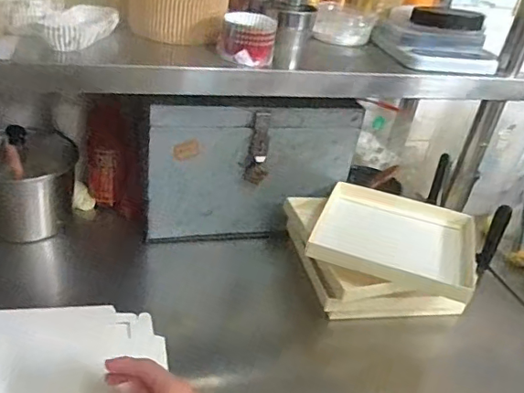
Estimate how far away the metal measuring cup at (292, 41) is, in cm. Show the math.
Opposite edges: (297, 6), (292, 70)
Physical size ≈ 10.6 cm
Size in pixels = √((297 - 292)² + (70 - 6)²) = 64 px
Focal length ≈ 510 px
Distance from the camera = focal length × physical size / size in pixels = 510 × 10.6 / 64 = 84.5 cm
